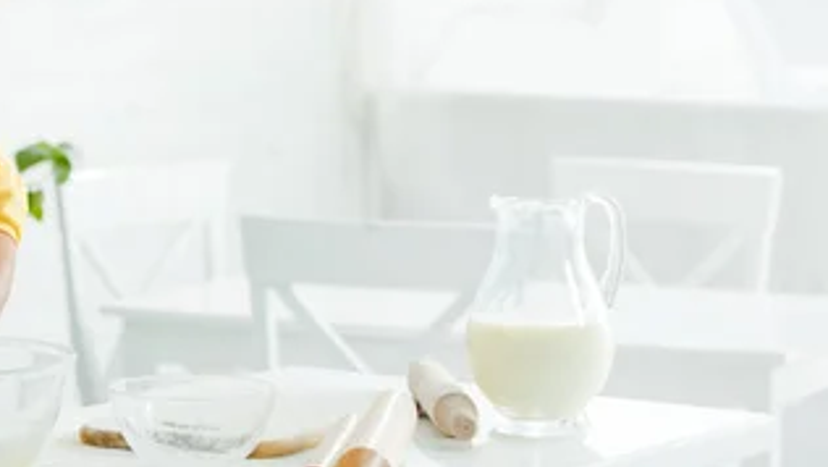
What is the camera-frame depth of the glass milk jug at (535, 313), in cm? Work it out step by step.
Opposite edges: (553, 198), (530, 435)
True size parallel to the image plane: about 22.5 cm
Size in the image = sqrt((553 - 530)^2 + (435 - 198)^2) = 238 px
Focal length: about 3940 px
Depth = focal length * true size / size in the image = 3940 * 22.5 / 238 = 372.5 cm
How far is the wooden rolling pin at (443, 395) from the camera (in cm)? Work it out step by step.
Opposite edges: (410, 363), (476, 438)
True size parallel to the image plane: about 9.4 cm
Size in the image = sqrt((476 - 410)^2 + (438 - 363)^2) = 100 px
Depth = focal length * true size / size in the image = 3940 * 9.4 / 100 = 370.4 cm
